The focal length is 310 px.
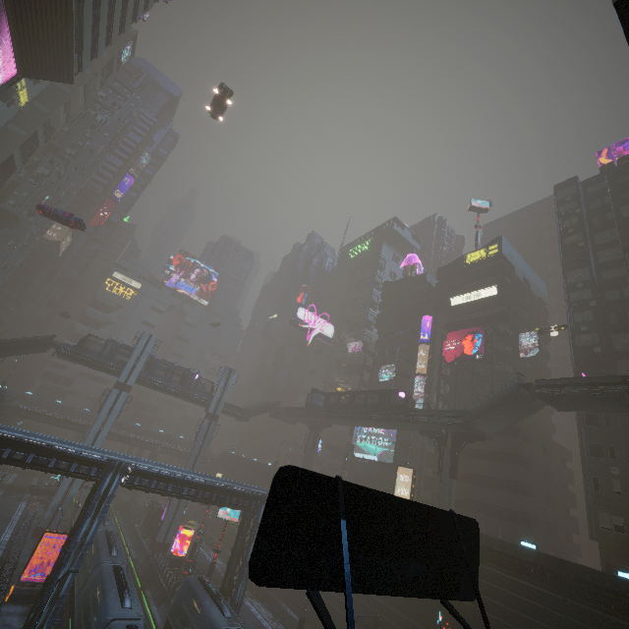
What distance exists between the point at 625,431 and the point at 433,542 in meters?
35.5

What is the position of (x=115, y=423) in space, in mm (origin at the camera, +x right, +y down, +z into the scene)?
(-49043, 26762, 77500)

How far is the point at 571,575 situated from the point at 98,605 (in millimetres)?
32195

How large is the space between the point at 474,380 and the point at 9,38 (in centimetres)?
6555

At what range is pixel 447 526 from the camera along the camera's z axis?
9.04m

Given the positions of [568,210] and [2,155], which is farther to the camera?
[2,155]

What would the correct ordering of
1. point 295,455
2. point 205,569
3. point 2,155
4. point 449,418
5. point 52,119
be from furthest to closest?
point 295,455, point 52,119, point 2,155, point 205,569, point 449,418

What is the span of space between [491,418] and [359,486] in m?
30.8

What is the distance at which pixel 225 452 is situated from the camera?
73.5m

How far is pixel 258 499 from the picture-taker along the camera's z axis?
29984 millimetres

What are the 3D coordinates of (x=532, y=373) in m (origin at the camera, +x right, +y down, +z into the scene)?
(32.68, 8.93, 47.22)

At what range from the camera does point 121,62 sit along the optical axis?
6506cm

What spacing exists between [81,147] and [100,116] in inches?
412

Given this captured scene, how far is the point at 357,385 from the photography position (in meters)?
72.4

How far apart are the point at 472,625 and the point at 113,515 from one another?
60.0 m

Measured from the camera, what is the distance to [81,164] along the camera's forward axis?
68.8 meters

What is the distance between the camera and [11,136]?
158ft

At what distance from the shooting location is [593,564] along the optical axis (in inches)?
2281

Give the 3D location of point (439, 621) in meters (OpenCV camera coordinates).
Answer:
(10.38, 25.45, 26.06)

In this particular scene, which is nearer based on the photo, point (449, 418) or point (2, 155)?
point (449, 418)

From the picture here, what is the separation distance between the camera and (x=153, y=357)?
2045 inches

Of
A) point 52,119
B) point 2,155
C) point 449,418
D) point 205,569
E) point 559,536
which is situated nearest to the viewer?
point 449,418

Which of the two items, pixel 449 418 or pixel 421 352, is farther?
pixel 421 352
